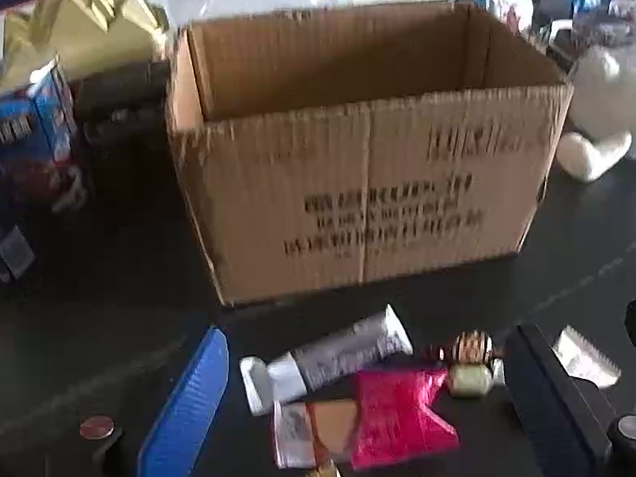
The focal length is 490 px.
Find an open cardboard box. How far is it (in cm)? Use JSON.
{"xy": [364, 160], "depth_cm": 26.3}
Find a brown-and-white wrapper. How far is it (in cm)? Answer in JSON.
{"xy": [312, 433], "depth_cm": 25.5}
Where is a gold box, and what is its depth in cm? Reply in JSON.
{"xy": [87, 33], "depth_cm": 41.3}
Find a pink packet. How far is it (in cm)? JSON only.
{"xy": [399, 417], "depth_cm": 23.8}
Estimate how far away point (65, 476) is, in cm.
5.8
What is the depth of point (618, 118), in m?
0.445
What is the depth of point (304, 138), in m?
0.245
